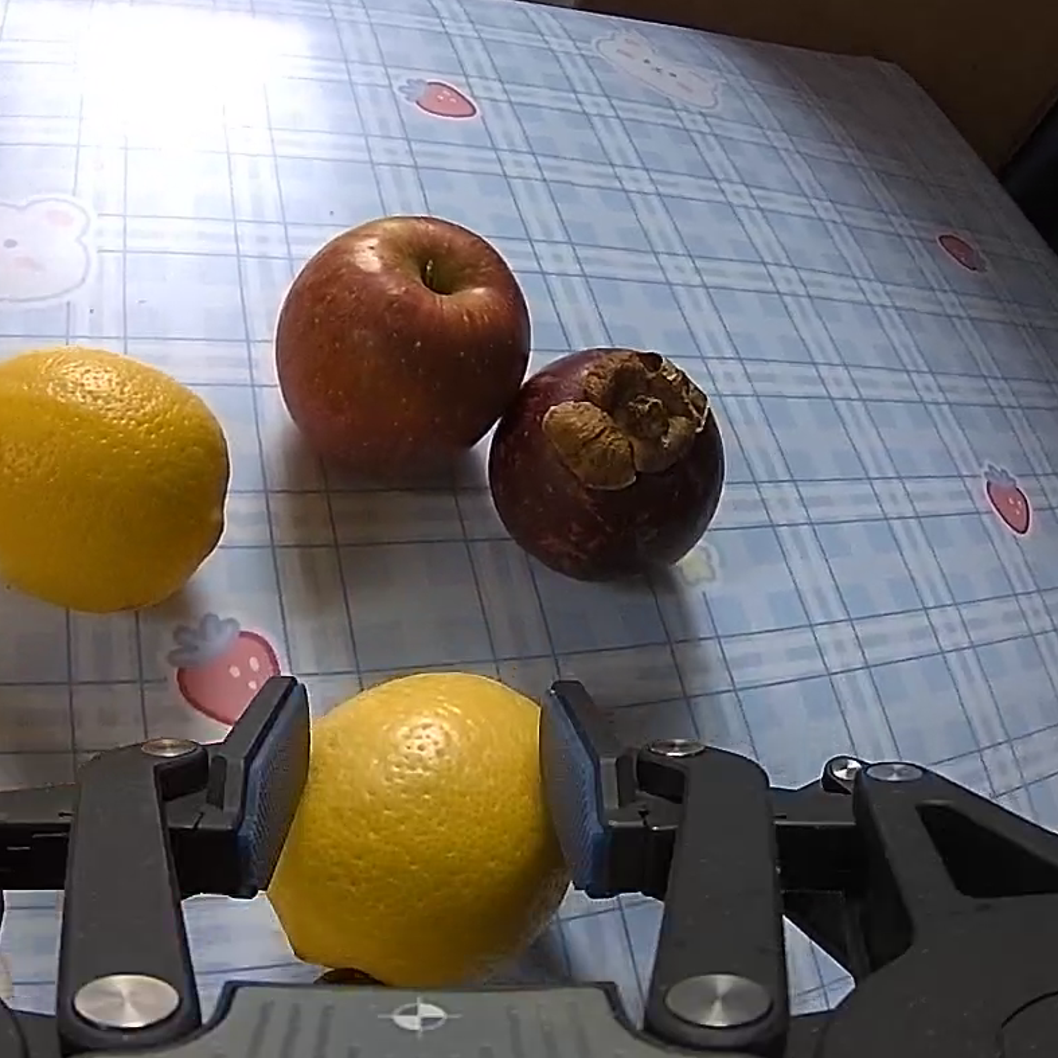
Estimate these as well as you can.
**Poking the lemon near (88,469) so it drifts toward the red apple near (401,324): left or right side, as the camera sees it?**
left

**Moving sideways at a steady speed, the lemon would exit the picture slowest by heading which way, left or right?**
right

